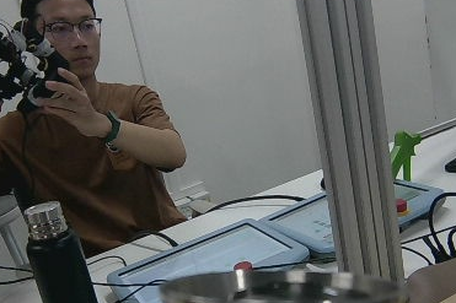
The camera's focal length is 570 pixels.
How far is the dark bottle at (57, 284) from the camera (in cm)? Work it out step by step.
Physical span ~ 6.6 cm
Endpoints: (39, 290), (89, 275)
Span in the image = sqrt((89 - 39)**2 + (290 - 275)**2) = 52 px
Depth = focal length * physical span / span in the image = 570 * 6.6 / 52 = 72.3 cm
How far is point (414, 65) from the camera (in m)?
2.380
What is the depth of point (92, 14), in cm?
143.7
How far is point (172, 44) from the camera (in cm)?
248.2
